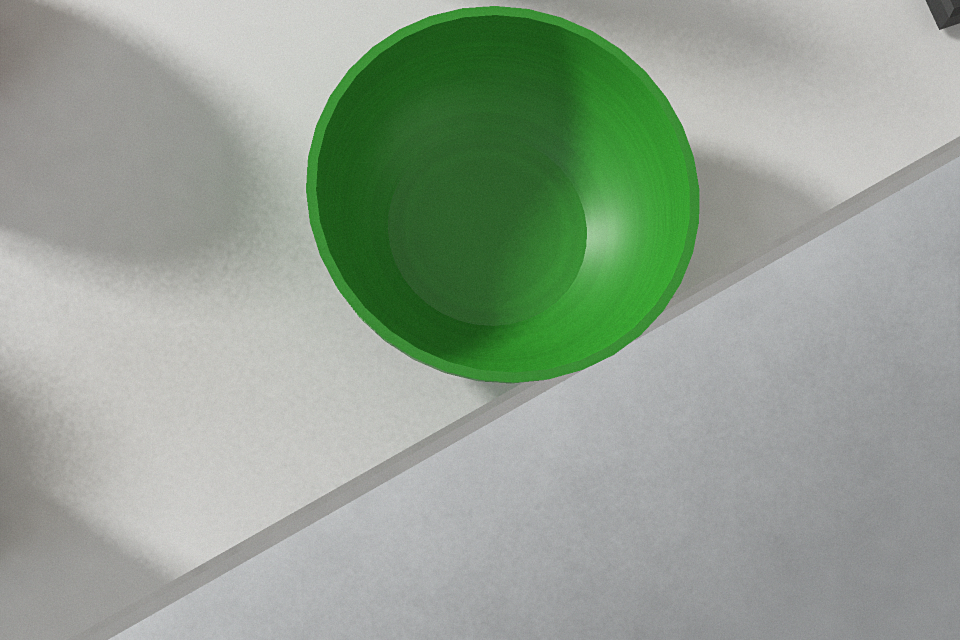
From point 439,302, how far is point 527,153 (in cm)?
5.7

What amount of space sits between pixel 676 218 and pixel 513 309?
5.8 cm

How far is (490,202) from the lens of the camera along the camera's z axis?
0.70 meters

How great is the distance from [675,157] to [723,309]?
74.3cm

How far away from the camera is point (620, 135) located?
0.70m

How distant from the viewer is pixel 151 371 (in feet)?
2.22

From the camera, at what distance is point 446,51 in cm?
69.0

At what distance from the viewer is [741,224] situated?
0.72 meters

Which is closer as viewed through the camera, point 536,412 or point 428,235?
point 428,235

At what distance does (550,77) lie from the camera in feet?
2.29

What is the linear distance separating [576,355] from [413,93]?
0.323 ft

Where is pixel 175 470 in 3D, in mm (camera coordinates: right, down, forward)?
(-91, 45, 670)

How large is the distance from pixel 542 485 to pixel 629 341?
0.72 metres

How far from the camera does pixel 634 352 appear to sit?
139.9 centimetres

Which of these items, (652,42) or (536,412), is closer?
(652,42)

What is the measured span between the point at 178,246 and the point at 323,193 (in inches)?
2.09

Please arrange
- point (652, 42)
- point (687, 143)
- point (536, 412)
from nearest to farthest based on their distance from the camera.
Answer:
1. point (687, 143)
2. point (652, 42)
3. point (536, 412)

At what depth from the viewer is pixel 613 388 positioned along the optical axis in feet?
4.56

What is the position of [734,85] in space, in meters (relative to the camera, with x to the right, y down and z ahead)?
(0.083, -0.076, 0.730)

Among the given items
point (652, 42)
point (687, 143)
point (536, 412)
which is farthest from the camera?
point (536, 412)

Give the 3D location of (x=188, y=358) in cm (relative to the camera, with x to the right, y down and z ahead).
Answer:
(-8.8, 1.2, 68.0)

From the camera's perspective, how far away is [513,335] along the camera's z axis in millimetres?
688
